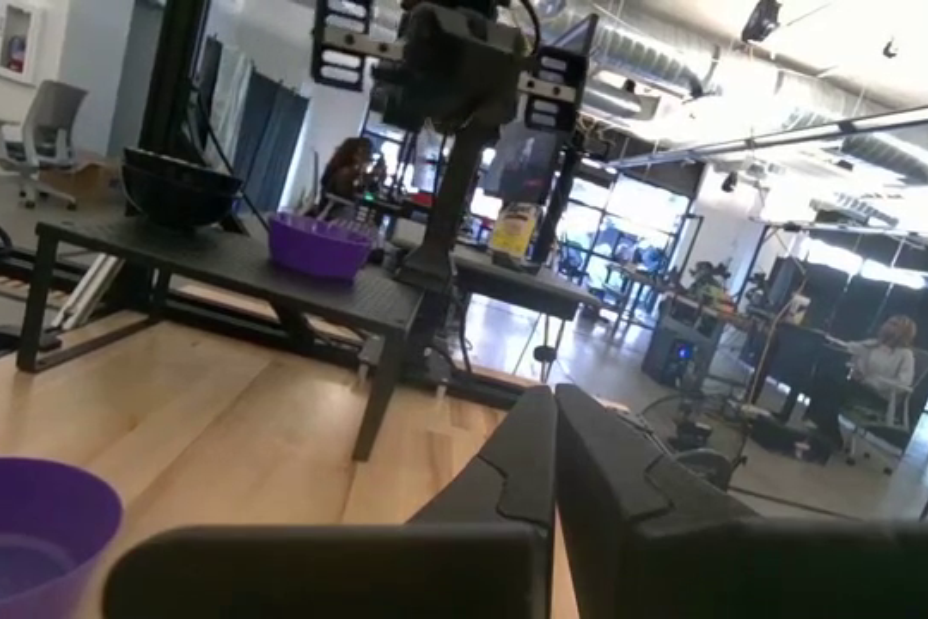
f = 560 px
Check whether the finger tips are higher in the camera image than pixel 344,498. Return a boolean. True
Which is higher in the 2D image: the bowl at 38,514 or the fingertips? The fingertips
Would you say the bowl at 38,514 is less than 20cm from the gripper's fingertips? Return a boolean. False
